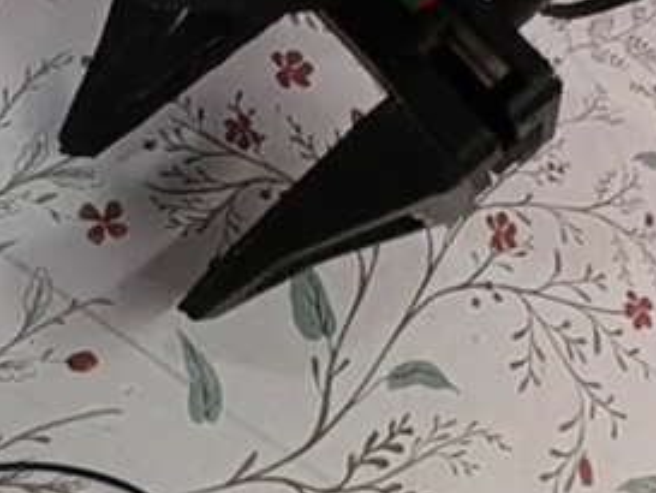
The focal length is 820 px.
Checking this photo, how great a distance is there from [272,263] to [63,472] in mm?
76

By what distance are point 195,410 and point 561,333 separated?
0.473ft

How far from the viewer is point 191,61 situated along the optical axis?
221mm

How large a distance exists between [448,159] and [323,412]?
0.333 ft

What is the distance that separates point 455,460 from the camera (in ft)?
0.82

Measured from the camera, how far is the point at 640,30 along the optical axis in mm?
410

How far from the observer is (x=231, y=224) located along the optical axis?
0.25 meters

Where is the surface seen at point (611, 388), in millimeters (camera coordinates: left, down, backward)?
(-108, 52, -296)

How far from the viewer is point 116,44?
19.5 cm

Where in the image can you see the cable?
(37, 474)

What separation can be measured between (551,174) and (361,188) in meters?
0.17

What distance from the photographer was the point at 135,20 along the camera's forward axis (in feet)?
0.63

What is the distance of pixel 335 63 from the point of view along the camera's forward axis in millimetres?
293

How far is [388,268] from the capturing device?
268mm

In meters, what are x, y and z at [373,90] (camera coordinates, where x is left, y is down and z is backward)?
(-0.017, -0.057, -0.296)

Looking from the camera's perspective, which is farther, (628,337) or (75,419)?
(628,337)

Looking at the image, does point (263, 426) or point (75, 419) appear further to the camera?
point (263, 426)

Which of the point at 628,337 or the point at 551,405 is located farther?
the point at 628,337
